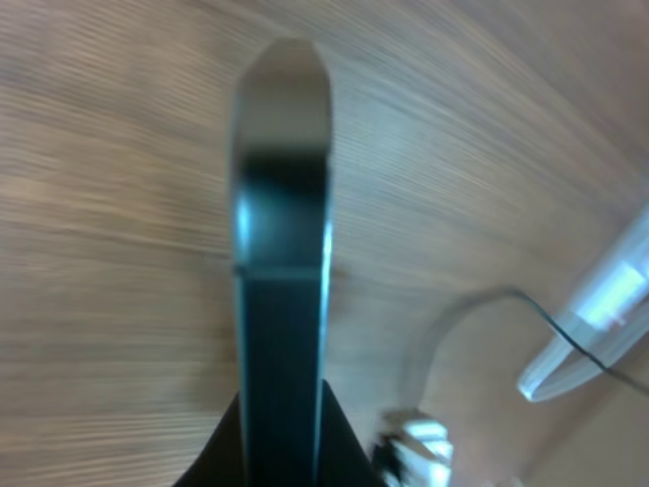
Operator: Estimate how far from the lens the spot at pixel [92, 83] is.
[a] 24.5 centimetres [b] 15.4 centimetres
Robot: b
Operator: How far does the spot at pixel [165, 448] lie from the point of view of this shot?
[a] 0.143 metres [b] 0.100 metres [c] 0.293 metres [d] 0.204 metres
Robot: c
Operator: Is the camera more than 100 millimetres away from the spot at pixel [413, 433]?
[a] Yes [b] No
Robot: a
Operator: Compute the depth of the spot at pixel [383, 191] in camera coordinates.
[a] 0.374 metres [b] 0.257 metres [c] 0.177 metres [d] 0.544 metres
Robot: b
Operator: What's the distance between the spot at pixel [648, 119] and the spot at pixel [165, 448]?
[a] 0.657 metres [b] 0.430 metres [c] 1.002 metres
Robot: b
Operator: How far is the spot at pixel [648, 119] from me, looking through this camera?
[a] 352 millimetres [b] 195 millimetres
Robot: a
